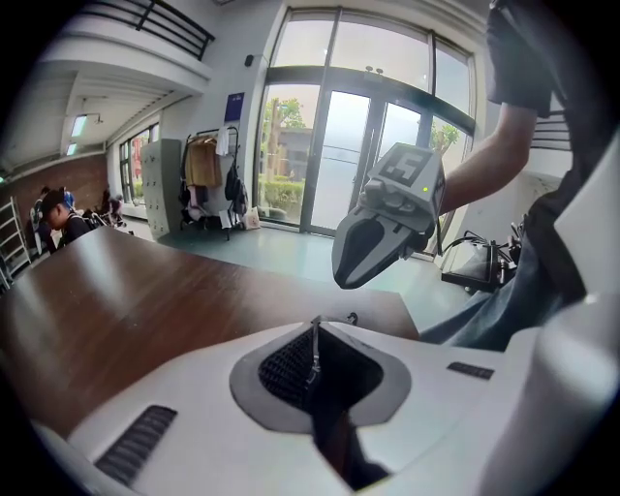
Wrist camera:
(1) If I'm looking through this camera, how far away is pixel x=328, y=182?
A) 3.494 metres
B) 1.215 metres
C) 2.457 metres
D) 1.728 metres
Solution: C
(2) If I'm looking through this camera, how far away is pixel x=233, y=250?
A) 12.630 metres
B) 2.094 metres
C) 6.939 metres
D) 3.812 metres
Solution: B
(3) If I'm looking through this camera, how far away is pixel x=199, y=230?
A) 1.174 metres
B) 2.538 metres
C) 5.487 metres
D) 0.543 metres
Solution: B
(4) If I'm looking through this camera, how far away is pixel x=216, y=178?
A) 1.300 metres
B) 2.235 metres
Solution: B
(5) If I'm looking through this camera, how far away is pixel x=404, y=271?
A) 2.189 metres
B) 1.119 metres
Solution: A
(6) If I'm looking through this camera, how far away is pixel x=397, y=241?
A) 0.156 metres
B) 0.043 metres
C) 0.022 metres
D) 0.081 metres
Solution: A
